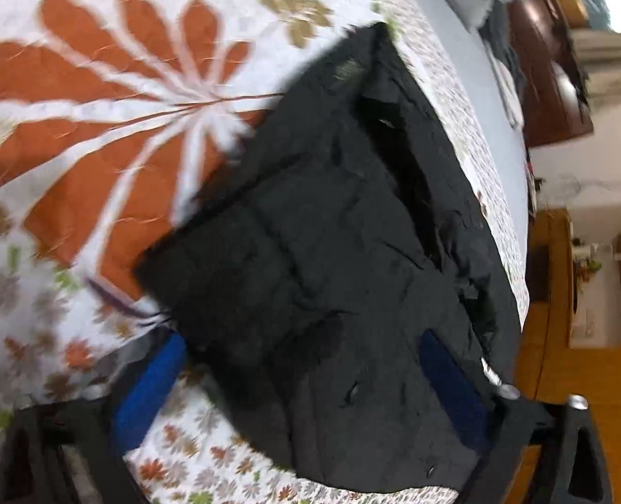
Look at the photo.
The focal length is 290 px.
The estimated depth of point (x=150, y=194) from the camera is 96 millimeters.
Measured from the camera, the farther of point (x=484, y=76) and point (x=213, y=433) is point (x=484, y=76).
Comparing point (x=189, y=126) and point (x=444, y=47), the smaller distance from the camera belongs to point (x=189, y=126).
